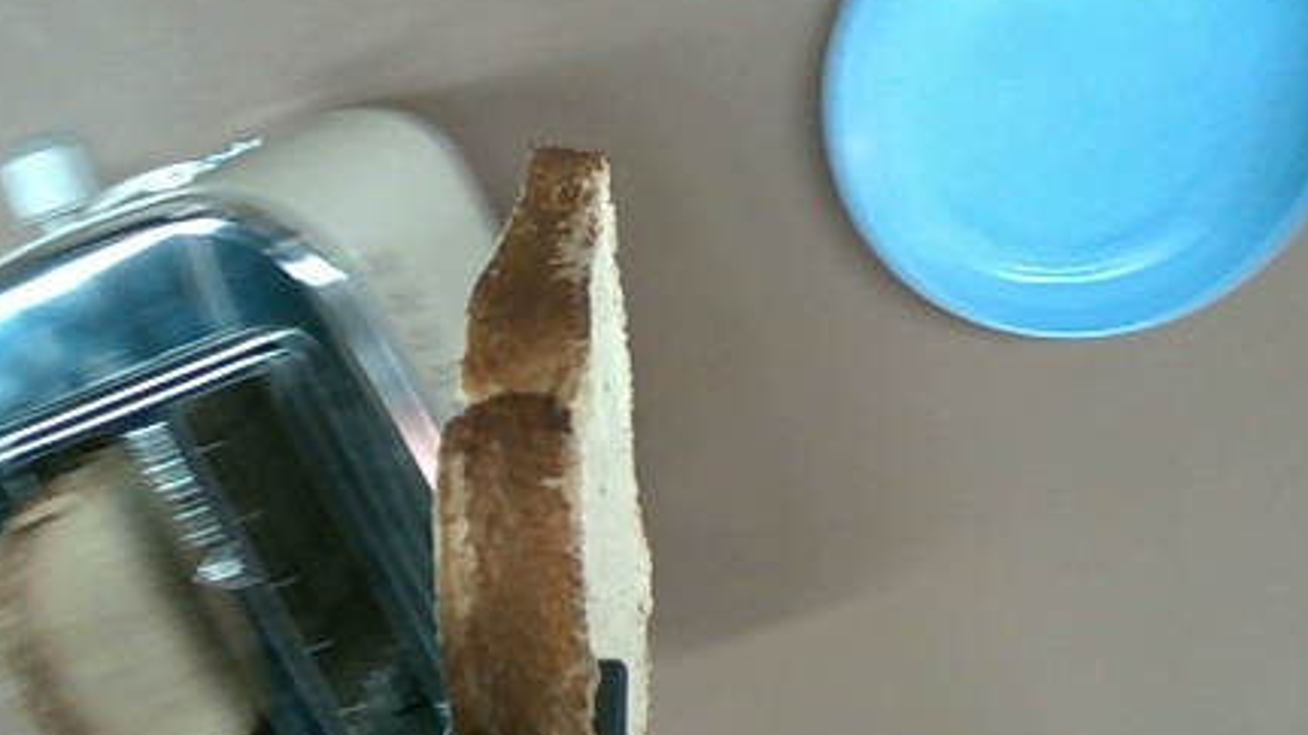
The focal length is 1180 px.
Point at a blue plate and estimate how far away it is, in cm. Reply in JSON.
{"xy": [1100, 50], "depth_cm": 46.1}
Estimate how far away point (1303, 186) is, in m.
0.462
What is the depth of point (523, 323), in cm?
15.3
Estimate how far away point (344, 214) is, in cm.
35.5
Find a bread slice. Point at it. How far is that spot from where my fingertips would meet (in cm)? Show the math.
Where the fingertips would meet: pixel (545, 728), depth ≈ 16.4 cm
Bread slice: pixel (113, 666), depth ≈ 33.1 cm
Forward = object depth - fingertip depth = 33.1 - 16.4 = 16.7 cm
Right of the fingertips ≈ -13.3 cm
Down from the fingertips ≈ 4.6 cm
Straight-line distance = √(forward² + right² + down²) = √(16.7² + (-13.3)² + 4.6²) = 21.8 cm
